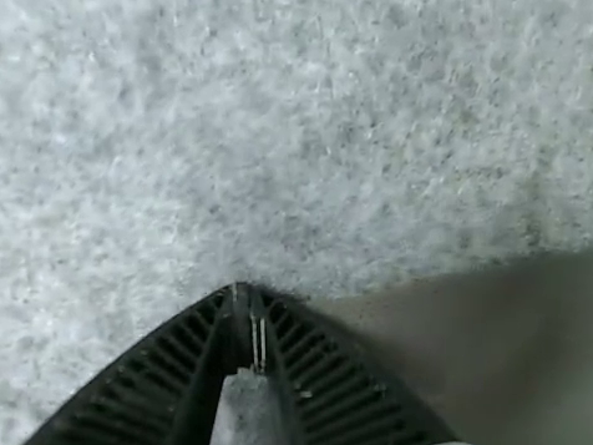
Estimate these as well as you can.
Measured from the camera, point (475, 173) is 12.7 centimeters away.
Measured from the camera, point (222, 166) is 11.8 centimeters away.
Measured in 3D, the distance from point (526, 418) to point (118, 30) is 12.6 centimeters.
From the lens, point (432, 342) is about 13.2 centimeters away.
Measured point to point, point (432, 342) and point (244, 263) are 4.7 centimeters apart.
